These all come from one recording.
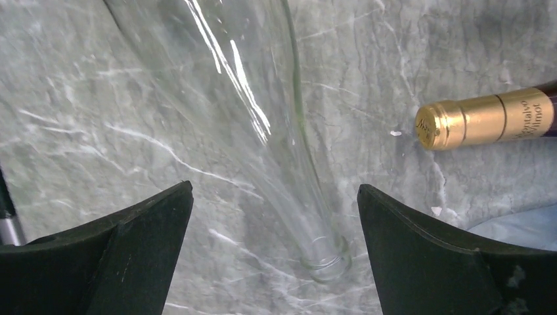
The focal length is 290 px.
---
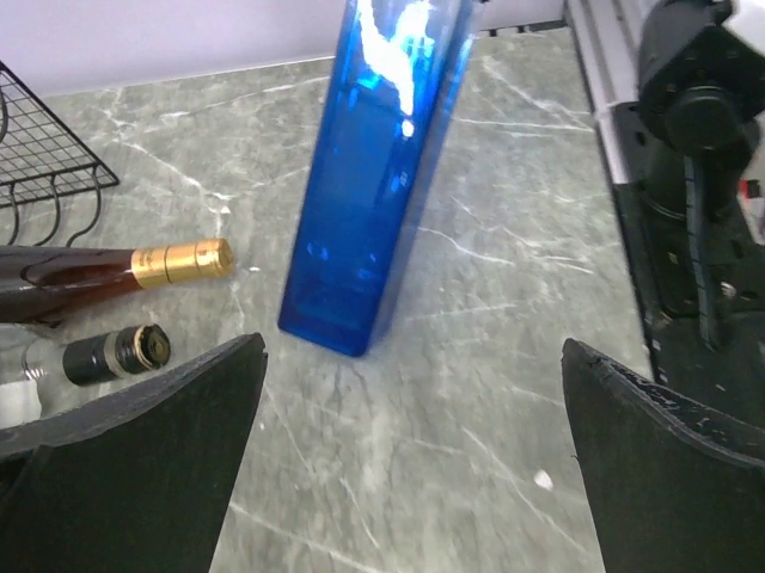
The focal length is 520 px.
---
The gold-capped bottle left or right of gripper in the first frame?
right

